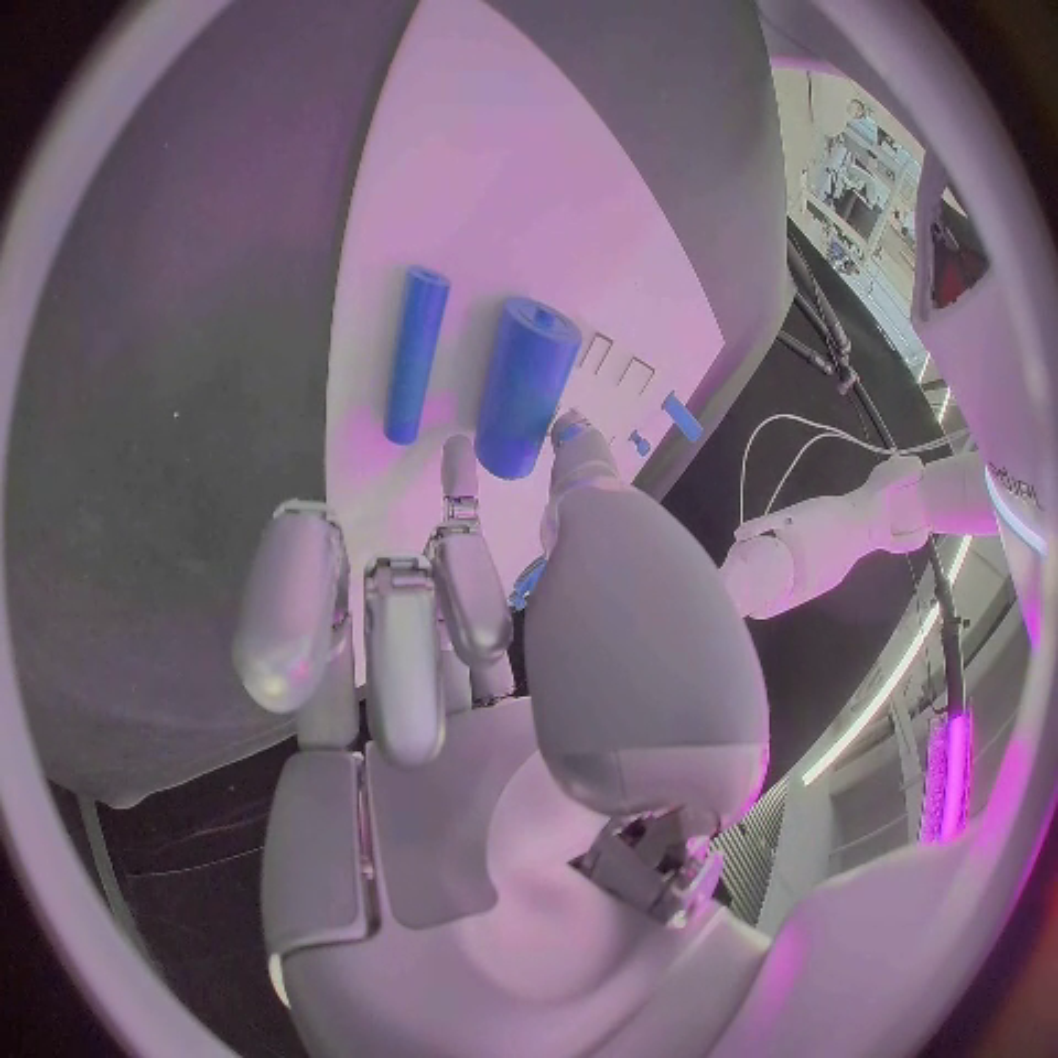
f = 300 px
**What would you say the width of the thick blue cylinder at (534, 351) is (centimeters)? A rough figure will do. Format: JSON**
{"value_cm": 3}

